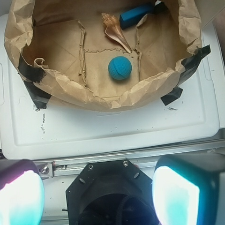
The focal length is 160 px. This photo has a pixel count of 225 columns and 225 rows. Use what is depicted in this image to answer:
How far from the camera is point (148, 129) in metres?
0.285

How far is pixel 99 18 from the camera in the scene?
29.6 cm

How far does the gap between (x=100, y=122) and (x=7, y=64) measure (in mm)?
212

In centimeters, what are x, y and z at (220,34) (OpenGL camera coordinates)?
(22.6, 16.1, -32.3)

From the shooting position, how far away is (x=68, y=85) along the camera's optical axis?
0.519 ft

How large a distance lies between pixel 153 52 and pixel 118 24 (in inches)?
3.24

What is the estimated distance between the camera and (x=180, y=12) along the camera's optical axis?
0.202m

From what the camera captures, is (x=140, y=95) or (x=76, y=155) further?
(x=76, y=155)

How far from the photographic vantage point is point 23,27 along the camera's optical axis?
0.174 meters

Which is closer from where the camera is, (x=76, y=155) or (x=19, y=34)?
(x=19, y=34)

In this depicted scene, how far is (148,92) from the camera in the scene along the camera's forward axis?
0.572ft

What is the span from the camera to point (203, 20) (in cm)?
29.4

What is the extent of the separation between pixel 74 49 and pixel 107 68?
0.075 metres

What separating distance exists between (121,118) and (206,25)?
9.70 inches

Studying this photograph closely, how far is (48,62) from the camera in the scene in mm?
278

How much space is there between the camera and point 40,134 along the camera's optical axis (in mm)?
266

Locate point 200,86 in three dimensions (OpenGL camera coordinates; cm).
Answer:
(16.5, 4.8, -30.1)

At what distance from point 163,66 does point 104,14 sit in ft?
0.473

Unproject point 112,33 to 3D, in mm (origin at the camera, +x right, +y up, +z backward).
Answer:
(1, 146, -284)

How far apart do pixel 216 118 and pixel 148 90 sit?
0.201m

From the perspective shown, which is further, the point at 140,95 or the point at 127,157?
the point at 127,157
